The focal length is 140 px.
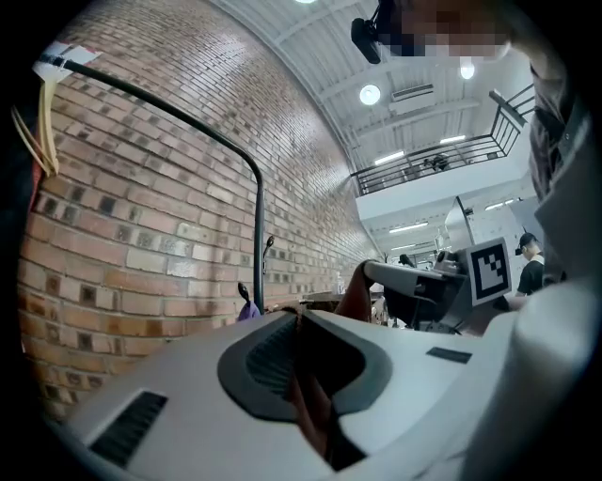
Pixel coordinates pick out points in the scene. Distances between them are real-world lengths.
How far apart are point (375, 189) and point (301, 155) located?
3075 millimetres

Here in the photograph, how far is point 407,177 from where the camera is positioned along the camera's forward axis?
2929 millimetres

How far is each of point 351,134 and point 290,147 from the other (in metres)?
4.408

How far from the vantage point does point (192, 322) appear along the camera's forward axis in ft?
1.112

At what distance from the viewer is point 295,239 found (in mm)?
893

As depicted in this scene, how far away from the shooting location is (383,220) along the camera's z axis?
3.225 metres

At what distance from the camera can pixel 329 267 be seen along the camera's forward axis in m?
1.238

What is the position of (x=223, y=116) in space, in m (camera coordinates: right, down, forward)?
(-0.407, -0.643, 0.562)

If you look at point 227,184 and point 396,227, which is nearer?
point 227,184

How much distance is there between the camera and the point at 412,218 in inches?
126.19

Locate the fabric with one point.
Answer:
[315,414]

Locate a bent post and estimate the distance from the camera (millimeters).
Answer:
(259, 217), 387 millimeters

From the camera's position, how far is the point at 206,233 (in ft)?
1.475

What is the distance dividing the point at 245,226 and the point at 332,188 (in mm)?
1542

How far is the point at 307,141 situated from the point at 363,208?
233.6cm

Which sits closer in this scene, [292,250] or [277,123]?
[292,250]

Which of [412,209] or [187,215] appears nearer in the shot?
[187,215]

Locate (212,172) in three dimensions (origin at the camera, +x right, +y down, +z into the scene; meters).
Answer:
(-0.361, -0.268, 0.498)

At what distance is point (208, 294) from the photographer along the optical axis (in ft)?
1.342
